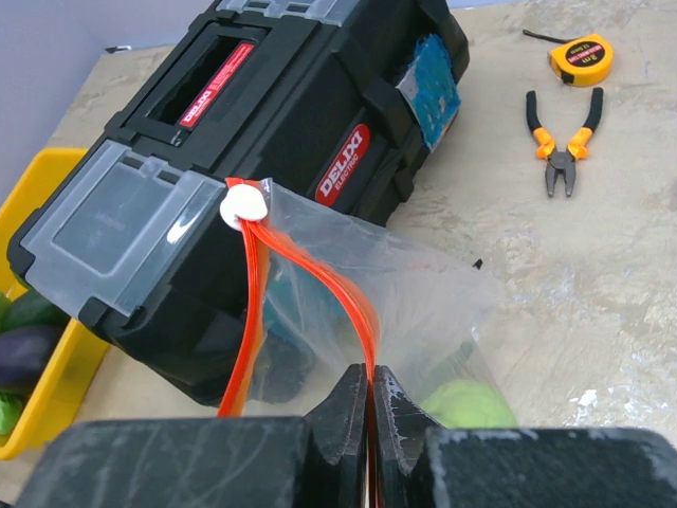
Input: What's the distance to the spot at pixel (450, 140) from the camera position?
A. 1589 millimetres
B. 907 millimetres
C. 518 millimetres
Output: C. 518 millimetres
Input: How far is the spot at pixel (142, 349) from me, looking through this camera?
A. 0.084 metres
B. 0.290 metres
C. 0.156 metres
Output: B. 0.290 metres
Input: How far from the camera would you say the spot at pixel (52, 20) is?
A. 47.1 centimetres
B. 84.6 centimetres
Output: B. 84.6 centimetres
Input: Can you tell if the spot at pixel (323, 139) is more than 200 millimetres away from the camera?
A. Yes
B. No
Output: A. Yes
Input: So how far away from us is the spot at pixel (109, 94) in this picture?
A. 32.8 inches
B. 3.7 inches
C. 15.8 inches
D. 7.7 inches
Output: A. 32.8 inches
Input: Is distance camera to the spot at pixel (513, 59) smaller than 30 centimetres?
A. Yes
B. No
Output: B. No
